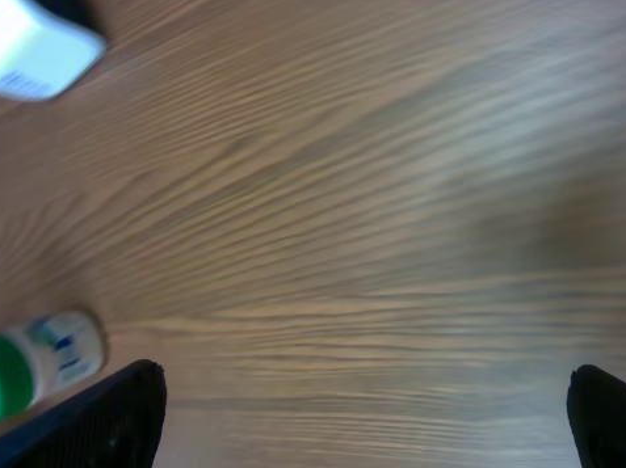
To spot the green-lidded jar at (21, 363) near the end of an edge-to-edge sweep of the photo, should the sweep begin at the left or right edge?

right

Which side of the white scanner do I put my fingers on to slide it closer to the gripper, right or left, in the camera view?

left

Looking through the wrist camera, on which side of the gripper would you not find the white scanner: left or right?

right

